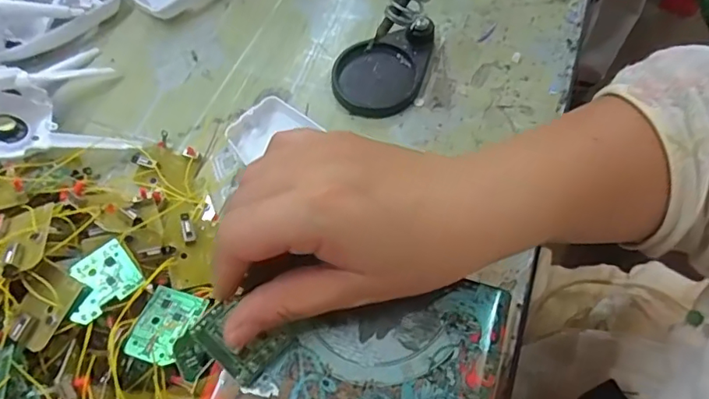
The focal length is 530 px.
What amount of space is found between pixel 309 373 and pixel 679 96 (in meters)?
0.23

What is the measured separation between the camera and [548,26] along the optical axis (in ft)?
1.40

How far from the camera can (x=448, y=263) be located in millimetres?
212

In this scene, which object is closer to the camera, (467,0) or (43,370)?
(43,370)

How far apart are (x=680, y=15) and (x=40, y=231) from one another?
1.48m

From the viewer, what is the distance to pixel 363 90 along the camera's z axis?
40.0 cm

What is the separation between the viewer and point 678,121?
266 millimetres

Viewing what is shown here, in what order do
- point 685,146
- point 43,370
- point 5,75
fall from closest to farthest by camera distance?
point 685,146 < point 43,370 < point 5,75

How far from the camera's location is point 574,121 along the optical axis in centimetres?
27.6

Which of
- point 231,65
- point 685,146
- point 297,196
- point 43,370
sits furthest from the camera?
point 231,65

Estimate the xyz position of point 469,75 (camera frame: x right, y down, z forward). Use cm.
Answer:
(8.9, -9.5, 40.7)

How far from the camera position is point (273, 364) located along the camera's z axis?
23.1 cm

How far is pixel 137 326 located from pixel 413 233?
18.5cm

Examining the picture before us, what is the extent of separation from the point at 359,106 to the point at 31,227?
0.23 m

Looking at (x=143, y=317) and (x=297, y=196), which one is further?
(x=143, y=317)

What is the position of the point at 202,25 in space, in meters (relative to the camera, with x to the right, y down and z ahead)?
(-0.129, -0.148, 0.448)

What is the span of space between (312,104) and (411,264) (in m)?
0.23

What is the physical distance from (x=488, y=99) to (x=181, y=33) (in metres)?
0.26

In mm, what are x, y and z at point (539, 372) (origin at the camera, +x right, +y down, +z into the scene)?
(129, 121, 373)

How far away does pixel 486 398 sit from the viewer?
0.22 metres

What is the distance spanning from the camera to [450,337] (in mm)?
231

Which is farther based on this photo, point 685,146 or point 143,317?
point 143,317

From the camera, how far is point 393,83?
1.307 ft
